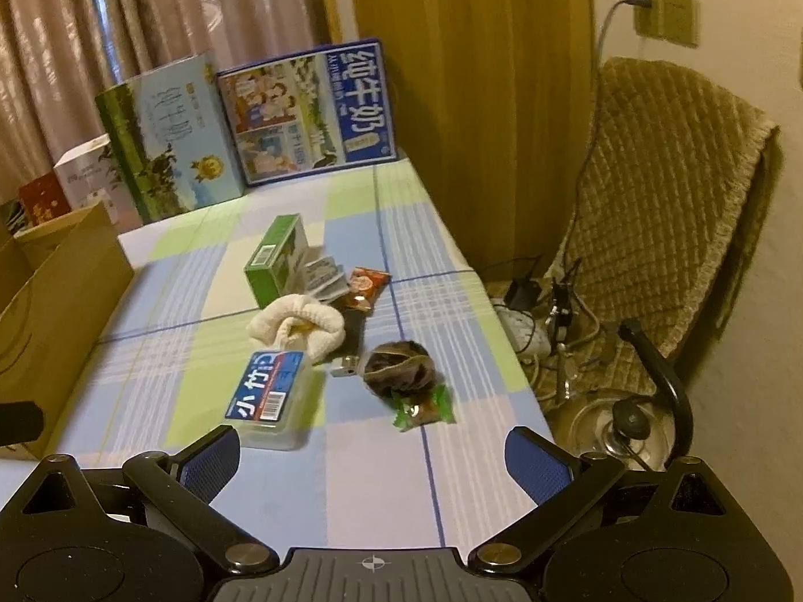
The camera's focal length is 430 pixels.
1. Is more or less of the kettle found on the photo's right half than on its left half?
more
2. Compared with the green packet at <416, 411>, which side edge of the frame is the kettle farther from, left or right?
left
